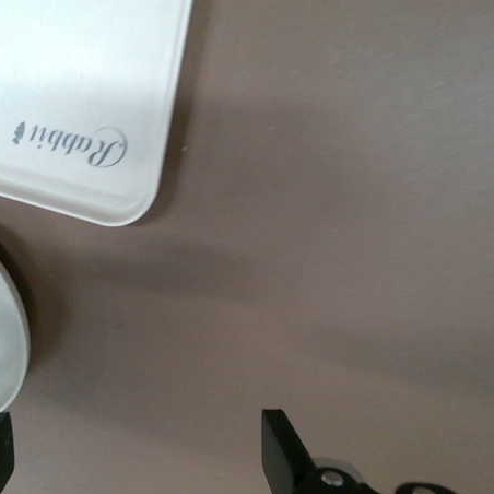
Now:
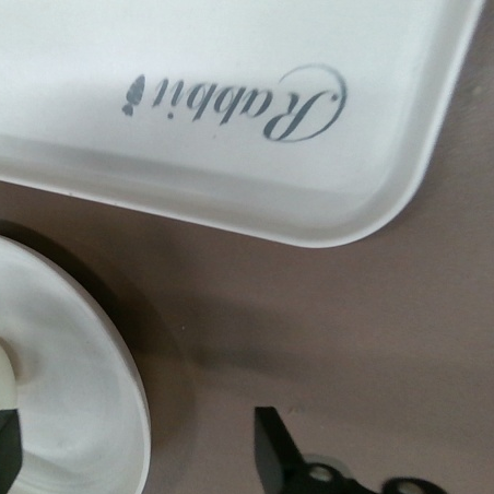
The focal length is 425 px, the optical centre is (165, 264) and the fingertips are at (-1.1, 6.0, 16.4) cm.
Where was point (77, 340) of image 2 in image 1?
out of view
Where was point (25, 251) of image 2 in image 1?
out of view
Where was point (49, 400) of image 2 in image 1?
out of view
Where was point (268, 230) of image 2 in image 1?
[90, 215]
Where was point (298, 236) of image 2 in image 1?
[105, 220]
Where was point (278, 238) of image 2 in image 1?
[95, 221]
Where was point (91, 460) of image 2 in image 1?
out of view
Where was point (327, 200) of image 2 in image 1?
[120, 200]
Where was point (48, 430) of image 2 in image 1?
out of view
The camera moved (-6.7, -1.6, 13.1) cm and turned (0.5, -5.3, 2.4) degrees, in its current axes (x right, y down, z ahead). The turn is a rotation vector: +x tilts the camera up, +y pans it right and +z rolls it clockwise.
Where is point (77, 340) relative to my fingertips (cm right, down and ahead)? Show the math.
Same point in image 1: out of view, so can't triangulate
Estimated depth ≈ 23.2 cm
Right of the camera = (x − centre x) × depth ÷ focal length = (77 − 165) × 23.2 ÷ 425 = -4.8 cm
Down from the camera = (y − centre y) × depth ÷ focal length = (340 − 264) × 23.2 ÷ 425 = 4.1 cm
From the fingertips = (right, down, depth) − fingertips = (-4.8, 4.1, 23.2) − (-1.1, 6.0, 16.4) = (-3.7, -1.9, 6.8) cm
Between the fingers? no
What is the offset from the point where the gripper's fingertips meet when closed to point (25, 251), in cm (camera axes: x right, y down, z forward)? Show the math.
Same point in image 1: out of view, so can't triangulate
Estimated depth ≈ 20.8 cm
Right of the camera = (x − centre x) × depth ÷ focal length = (25 − 165) × 20.8 ÷ 425 = -6.9 cm
Down from the camera = (y − centre y) × depth ÷ focal length = (251 − 264) × 20.8 ÷ 425 = -0.6 cm
From the fingertips = (right, down, depth) − fingertips = (-6.9, -0.6, 20.8) − (-1.1, 6.0, 16.4) = (-5.8, -6.6, 4.4) cm
Between the fingers? no
